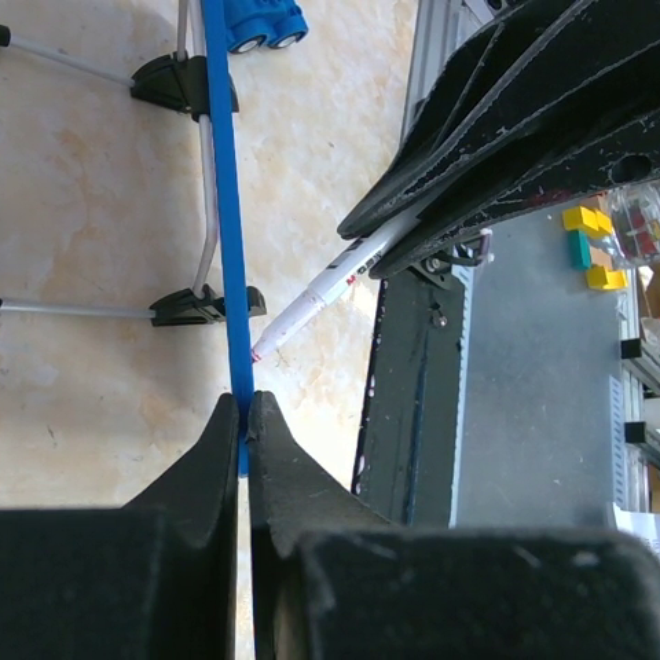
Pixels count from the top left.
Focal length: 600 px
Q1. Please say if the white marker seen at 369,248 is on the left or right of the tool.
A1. right

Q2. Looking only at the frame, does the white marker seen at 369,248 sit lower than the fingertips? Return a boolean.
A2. false

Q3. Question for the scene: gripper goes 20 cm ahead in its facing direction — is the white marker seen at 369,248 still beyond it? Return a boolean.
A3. false

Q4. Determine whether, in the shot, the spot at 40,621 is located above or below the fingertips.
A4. below

